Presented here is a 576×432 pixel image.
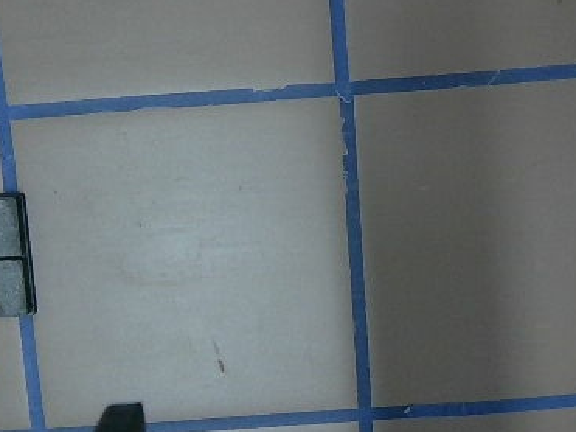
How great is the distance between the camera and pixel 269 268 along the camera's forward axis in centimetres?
52.7

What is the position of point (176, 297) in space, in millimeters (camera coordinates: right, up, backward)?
(-81, -58, -535)

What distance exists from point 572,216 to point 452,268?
0.092m

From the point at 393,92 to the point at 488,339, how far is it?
19.6 cm

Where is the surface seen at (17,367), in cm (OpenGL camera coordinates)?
(-19.9, -11.1, -55.3)

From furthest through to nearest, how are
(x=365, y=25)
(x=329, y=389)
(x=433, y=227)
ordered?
(x=329, y=389) > (x=433, y=227) > (x=365, y=25)

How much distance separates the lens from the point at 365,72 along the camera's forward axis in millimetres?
488

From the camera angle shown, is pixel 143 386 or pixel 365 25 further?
pixel 143 386

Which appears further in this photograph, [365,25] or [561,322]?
[561,322]

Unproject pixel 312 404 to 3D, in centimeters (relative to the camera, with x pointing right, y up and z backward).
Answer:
(1.9, -14.0, -55.5)

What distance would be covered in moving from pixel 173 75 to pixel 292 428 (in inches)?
10.85

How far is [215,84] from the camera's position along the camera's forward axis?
494 millimetres

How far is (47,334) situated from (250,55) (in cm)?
25.3

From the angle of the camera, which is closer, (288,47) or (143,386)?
(288,47)

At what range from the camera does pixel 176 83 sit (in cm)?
49.5

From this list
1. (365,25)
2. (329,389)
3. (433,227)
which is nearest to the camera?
(365,25)

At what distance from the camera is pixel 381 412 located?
0.554 meters

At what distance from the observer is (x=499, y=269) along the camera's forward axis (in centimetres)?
52.3

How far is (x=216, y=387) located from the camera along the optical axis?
0.553 meters

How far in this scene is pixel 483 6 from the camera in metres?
0.473

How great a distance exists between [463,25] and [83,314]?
339 millimetres

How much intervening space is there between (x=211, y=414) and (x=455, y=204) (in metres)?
0.239

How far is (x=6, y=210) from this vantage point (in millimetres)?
516
